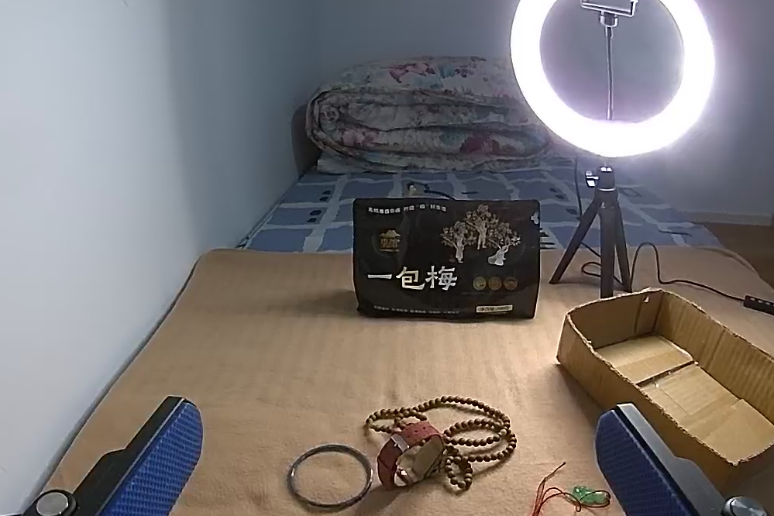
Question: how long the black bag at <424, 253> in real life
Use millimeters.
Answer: Looks like 233 mm.

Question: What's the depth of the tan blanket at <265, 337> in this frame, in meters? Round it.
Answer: Roughly 0.57 m from the viewpoint.

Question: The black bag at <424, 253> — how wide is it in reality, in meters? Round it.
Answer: Approximately 0.15 m.

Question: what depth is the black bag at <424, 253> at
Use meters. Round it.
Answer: About 0.60 m from the camera.

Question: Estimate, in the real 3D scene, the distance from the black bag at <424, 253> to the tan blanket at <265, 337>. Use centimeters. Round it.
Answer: That's roughly 22 cm.

